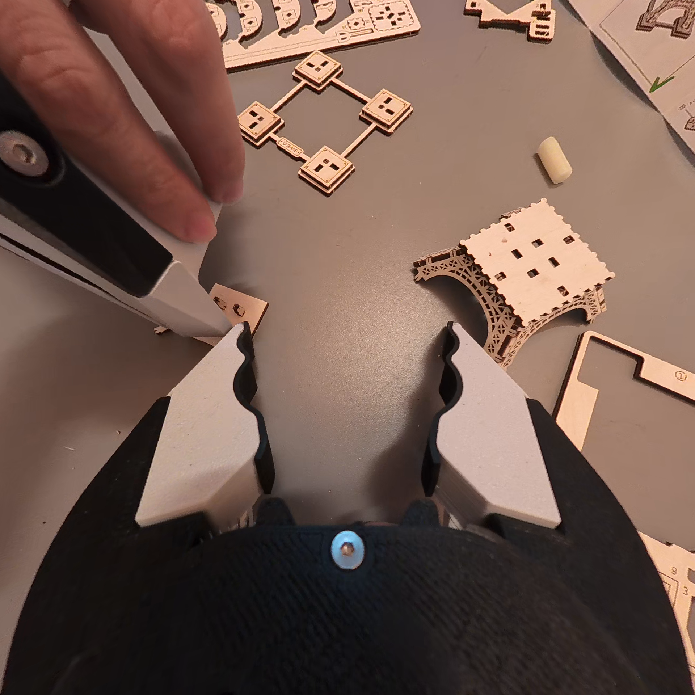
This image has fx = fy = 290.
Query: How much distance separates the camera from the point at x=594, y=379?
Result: 14 centimetres
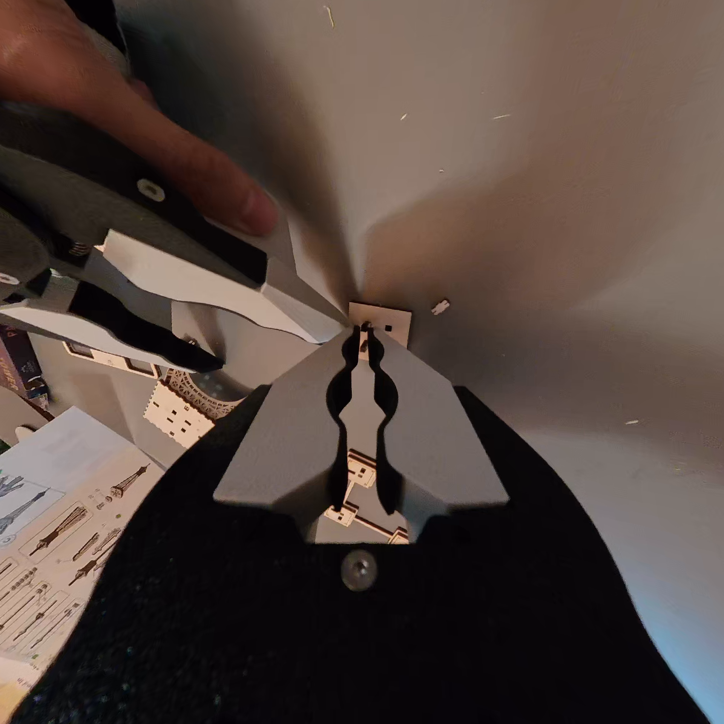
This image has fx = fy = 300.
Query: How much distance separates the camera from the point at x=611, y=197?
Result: 11 centimetres
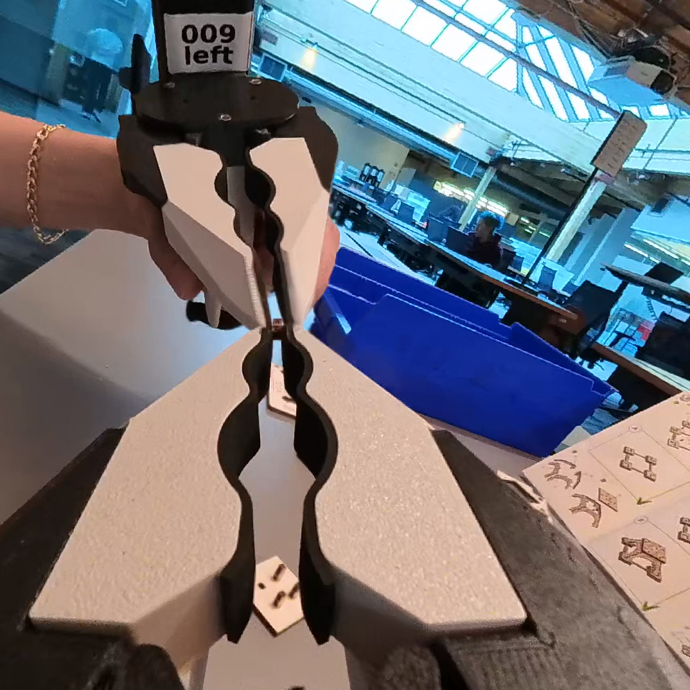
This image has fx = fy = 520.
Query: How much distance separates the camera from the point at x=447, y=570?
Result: 7 centimetres
